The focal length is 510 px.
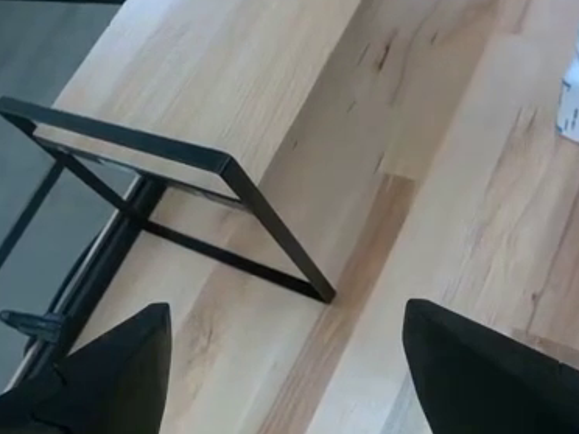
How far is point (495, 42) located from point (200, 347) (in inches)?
13.57

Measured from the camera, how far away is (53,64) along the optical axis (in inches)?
91.31

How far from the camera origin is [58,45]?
7.820 ft

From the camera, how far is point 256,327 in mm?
382

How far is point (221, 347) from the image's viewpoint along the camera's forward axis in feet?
1.25

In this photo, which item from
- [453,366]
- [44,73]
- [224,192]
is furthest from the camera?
[44,73]

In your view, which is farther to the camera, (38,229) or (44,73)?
(44,73)

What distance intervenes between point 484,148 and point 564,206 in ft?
0.23

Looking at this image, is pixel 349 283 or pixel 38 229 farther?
pixel 38 229

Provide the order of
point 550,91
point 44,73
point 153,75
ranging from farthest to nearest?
1. point 44,73
2. point 550,91
3. point 153,75

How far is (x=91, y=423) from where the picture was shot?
0.201 ft

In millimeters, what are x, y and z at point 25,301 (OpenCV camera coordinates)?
(-952, 302, 1718)

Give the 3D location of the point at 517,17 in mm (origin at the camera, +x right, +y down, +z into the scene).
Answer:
(186, -164, 440)

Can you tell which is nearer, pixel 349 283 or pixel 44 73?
pixel 349 283

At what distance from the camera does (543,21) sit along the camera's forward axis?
16.91 inches

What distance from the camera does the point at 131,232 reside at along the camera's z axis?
0.45m

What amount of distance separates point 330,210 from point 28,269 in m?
1.72

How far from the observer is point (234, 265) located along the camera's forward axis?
0.41 metres

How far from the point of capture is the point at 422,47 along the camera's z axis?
18.06 inches

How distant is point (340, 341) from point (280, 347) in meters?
0.04

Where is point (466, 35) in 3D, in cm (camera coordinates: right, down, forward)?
(14.8, -15.4, 44.9)

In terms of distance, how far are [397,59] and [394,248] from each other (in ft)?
0.60

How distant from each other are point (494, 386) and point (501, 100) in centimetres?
37.4
